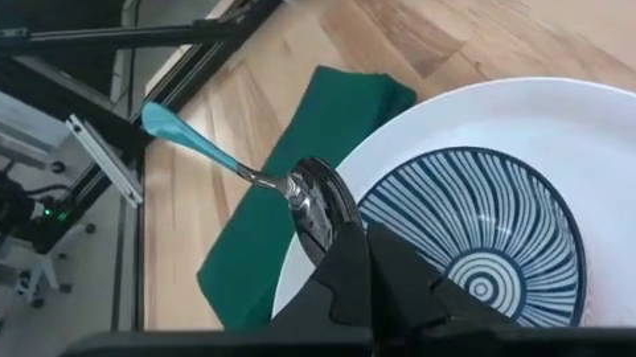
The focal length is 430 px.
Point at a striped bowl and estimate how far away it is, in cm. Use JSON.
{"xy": [466, 201], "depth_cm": 22.4}
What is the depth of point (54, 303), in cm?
260.6
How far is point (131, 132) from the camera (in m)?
0.64
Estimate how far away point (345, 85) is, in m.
0.36
